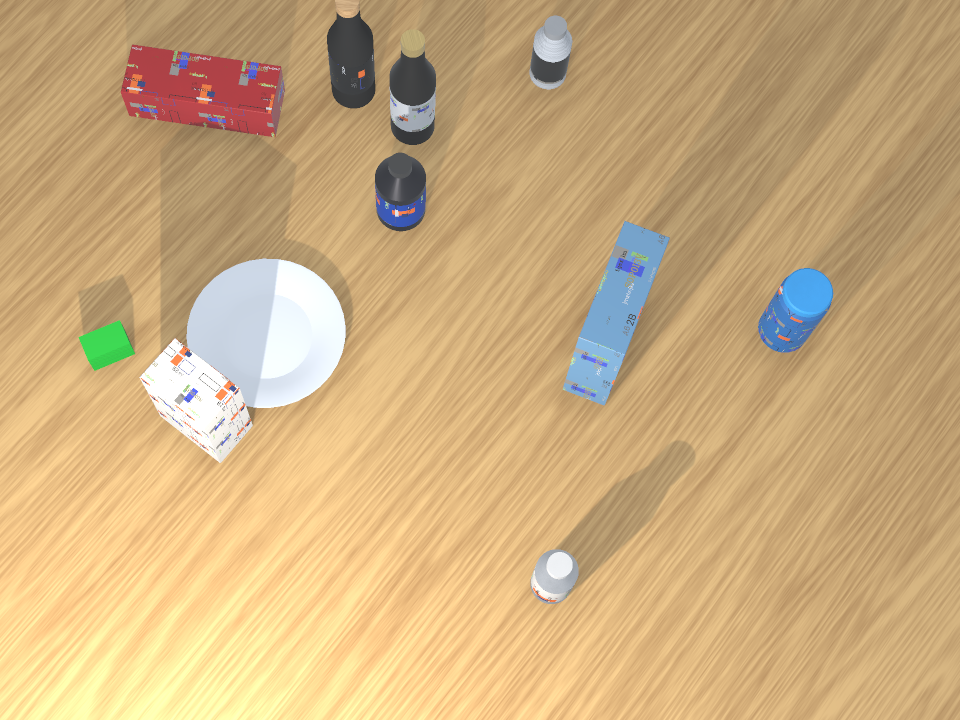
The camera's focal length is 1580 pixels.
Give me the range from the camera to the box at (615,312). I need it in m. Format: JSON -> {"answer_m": 1.86}
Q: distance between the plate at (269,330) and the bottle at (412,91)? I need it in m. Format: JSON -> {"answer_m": 0.36}
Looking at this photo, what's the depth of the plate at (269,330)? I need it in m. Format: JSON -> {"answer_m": 2.05}
